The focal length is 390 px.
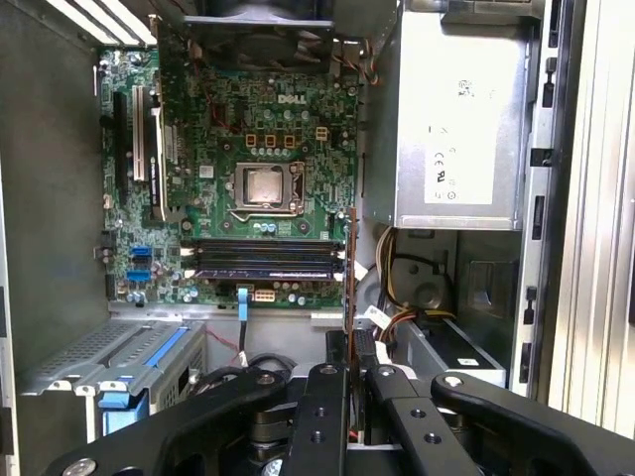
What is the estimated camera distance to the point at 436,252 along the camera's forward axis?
402 millimetres

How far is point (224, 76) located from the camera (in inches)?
14.57

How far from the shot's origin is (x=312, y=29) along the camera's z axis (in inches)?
9.26

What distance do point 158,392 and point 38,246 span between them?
0.466 feet

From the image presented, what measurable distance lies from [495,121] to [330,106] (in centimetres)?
17.5

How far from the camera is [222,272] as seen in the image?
14.73 inches

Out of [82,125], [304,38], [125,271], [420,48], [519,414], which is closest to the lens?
[519,414]

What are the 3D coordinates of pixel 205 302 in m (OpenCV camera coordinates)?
(-0.113, 0.061, 0.394)

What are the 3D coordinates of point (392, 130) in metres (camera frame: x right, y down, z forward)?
(0.049, -0.074, 0.257)

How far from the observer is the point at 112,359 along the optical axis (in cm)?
30.1

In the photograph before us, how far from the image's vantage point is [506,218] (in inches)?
9.69

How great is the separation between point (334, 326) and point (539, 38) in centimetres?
29.7

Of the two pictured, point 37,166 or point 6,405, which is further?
point 37,166

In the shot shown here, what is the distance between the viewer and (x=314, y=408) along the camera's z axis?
0.09m

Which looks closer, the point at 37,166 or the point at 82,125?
the point at 37,166

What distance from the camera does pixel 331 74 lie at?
0.37 meters

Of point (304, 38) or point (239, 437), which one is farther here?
point (304, 38)

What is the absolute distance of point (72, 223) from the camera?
334mm

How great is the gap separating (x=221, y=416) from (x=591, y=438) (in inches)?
3.20

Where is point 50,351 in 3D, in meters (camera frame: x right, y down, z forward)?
(-0.211, 0.086, 0.305)

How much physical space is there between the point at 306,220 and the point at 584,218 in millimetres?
231

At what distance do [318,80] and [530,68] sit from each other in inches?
7.66

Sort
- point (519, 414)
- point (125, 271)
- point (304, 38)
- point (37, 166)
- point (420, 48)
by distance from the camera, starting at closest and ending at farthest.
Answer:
1. point (519, 414)
2. point (420, 48)
3. point (304, 38)
4. point (37, 166)
5. point (125, 271)
